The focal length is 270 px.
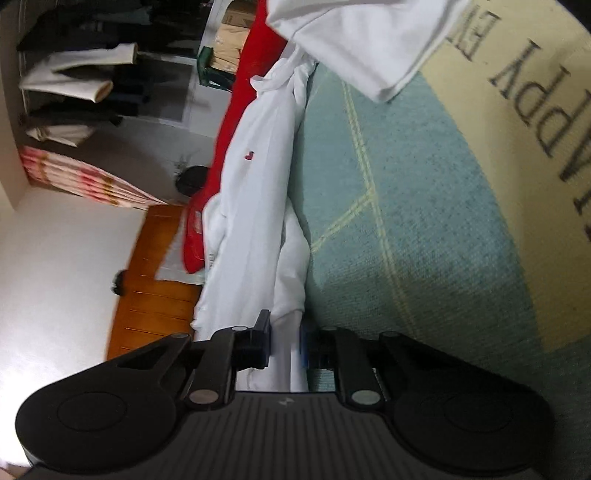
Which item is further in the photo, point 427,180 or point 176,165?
point 176,165

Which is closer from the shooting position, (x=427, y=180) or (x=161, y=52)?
(x=427, y=180)

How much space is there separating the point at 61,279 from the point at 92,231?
0.447m

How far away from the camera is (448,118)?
0.067m

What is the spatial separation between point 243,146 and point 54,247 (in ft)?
6.606

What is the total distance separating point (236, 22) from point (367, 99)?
1.806 metres

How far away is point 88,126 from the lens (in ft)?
5.026

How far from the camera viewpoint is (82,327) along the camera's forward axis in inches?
53.09

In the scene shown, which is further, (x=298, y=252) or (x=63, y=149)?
(x=63, y=149)

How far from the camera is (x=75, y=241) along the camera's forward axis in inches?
62.22

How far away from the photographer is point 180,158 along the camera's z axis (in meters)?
2.331

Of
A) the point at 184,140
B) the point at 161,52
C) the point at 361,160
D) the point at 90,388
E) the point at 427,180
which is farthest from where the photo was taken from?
the point at 184,140

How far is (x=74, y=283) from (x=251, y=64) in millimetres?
1762

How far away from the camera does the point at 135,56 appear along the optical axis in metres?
1.314

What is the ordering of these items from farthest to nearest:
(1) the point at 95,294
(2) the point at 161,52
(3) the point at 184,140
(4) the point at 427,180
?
(3) the point at 184,140 > (2) the point at 161,52 > (1) the point at 95,294 > (4) the point at 427,180

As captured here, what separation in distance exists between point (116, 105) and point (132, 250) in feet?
3.874

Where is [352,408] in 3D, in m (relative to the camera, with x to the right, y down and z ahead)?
(0.015, 0.036, 0.056)

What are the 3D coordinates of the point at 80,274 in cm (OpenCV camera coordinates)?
(-143.7, 14.6, 150.2)

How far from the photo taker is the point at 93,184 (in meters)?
1.667

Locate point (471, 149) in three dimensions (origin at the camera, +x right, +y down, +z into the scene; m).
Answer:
(0.050, -0.028, 0.059)

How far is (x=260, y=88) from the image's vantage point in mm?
326

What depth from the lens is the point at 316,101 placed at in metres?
0.188

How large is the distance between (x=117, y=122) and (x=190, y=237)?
1.071 meters
